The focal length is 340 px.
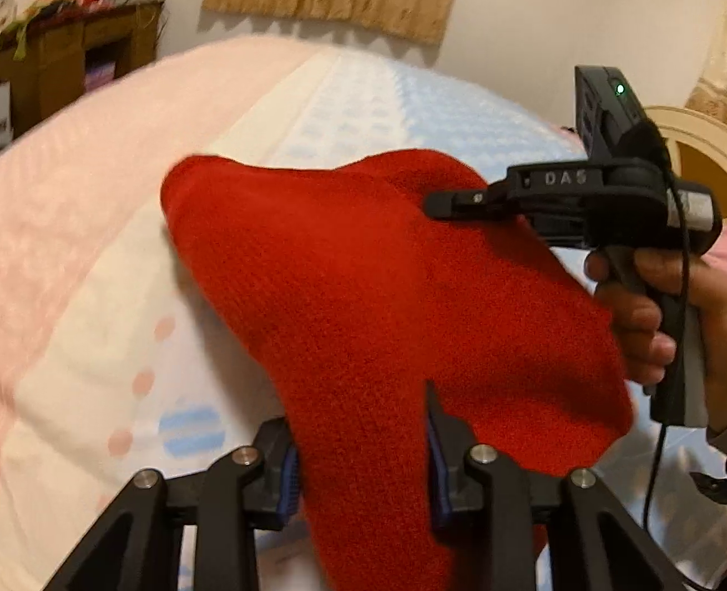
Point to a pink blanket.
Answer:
(12, 260)

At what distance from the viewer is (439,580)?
0.214ft

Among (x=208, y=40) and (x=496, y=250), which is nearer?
(x=496, y=250)

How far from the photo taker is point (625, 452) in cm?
17.0

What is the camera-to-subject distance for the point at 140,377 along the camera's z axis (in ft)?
0.449

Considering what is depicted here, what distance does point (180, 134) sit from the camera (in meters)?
0.304

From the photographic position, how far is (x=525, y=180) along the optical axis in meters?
0.113

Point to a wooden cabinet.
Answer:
(67,60)

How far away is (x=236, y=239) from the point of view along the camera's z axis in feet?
0.346

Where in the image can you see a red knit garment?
(351,287)

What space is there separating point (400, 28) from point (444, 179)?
81.49 inches

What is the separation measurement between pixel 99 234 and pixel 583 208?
281mm

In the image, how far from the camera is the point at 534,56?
1601mm

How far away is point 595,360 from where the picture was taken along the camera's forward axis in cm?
11.4

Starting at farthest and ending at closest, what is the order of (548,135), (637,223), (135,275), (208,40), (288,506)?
(208,40) → (548,135) → (135,275) → (637,223) → (288,506)

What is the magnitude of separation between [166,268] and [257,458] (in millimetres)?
159

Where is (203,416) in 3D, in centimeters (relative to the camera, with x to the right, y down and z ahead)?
(-7.4, 5.6, 13.7)

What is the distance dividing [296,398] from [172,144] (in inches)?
12.91

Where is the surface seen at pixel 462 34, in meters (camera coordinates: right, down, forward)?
(0.609, -1.627, 1.577)

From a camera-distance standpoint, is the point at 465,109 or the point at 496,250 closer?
the point at 496,250
